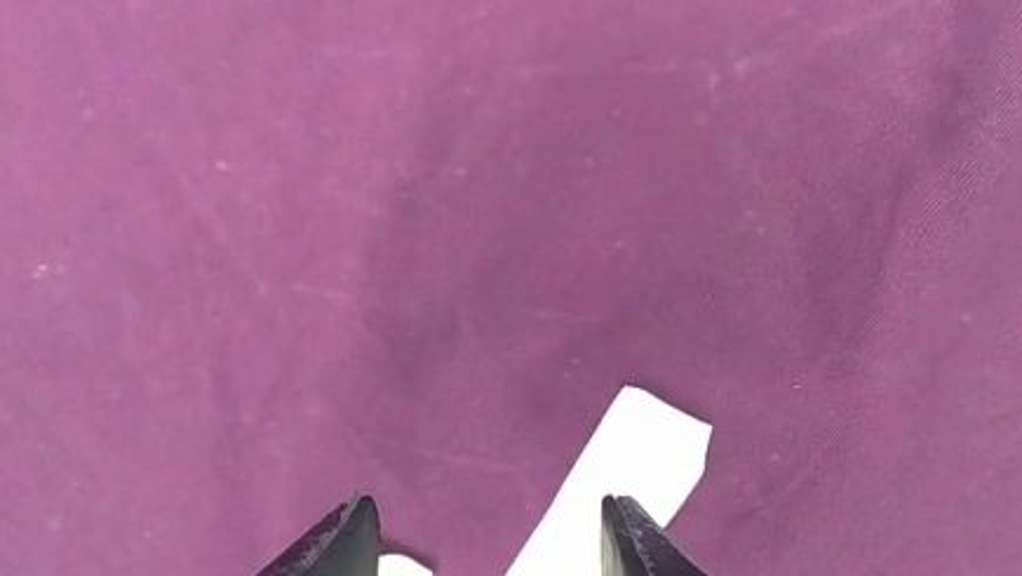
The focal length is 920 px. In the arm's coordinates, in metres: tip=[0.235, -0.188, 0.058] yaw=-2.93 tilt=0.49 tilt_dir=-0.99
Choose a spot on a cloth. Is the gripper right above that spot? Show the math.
Cloth: at (269, 151)
Spot straight below the gripper: (538, 399)
Error right in the image ≈ -0.053 m
Error up in the image ≈ 0.048 m
Image right, in the arm's axes = (cos(yaw), sin(yaw)) = (cos(-2.93), sin(-2.93)) = (-0.978, -0.210)
Image up, in the arm's axes = (-sin(yaw), cos(yaw)) = (0.210, -0.978)
Move = error right · image right + error up · image up = -0.053 · (-0.978, -0.210) + 0.048 · (0.210, -0.978) = (0.062, -0.036) m
Target = tip + move = (0.235, -0.188) + (0.062, -0.036) = (0.297, -0.224) m
Length of the move = √(0.062² + (-0.036)²) = 0.072 m
Lined up (within 0.02 m)? 0.072 ≥ 0.02, so no
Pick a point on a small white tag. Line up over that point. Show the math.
Small white tag: at (644, 454)
Spot straight below the gripper: (538, 399)
Error right in the image ≈ 0.022 m
Error up in the image ≈ -0.011 m
Image right, in the arm's axes = (cos(yaw), sin(yaw)) = (cos(-2.93), sin(-2.93)) = (-0.978, -0.210)
Image up, in the arm's axes = (-sin(yaw), cos(yaw)) = (0.210, -0.978)
Move = error right · image right + error up · image up = 0.022 · (-0.978, -0.210) + (-0.011) · (0.210, -0.978) = (-0.024, 0.006) m
Target = tip + move = (0.235, -0.188) + (-0.024, 0.006) = (0.211, -0.182) m
Length of the move = √((-0.024)² + 0.006²) = 0.025 m
Lined up to begin with (within 0.02 m)? 0.025 ≥ 0.02, so no
